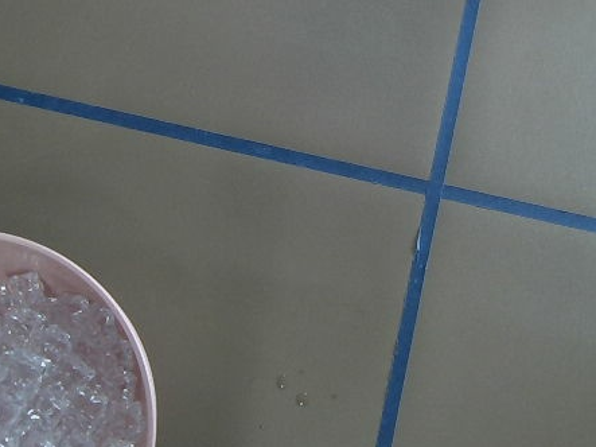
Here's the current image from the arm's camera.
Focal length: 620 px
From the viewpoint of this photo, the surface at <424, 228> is 42.7 centimeters away.
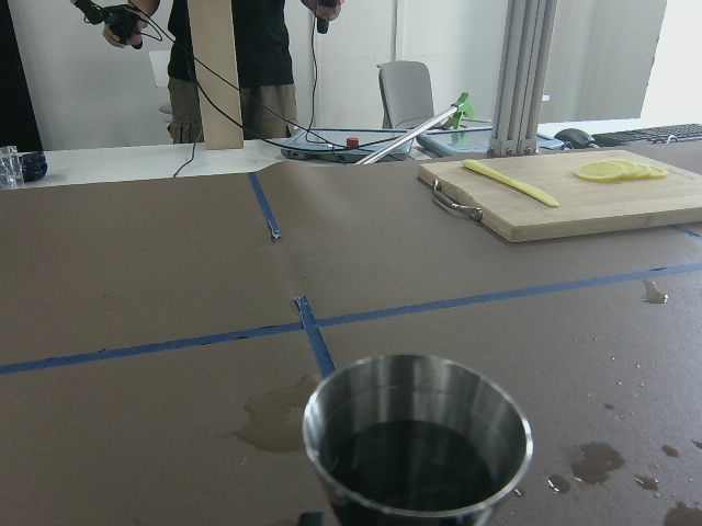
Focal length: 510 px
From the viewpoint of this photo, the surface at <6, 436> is 26.7 centimeters away.
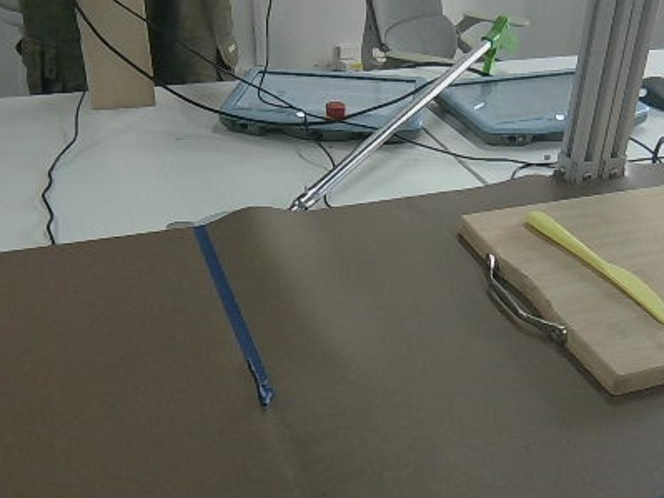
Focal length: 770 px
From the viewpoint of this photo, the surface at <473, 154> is 109.7 centimeters away.
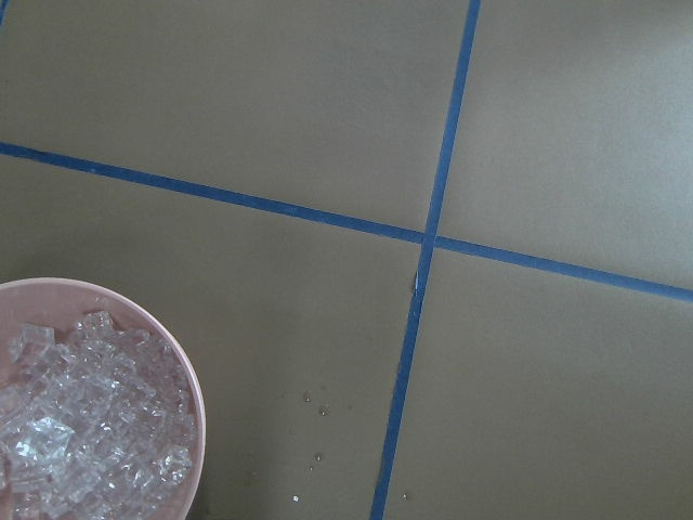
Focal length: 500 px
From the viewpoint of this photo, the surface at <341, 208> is 43.2 centimeters away.
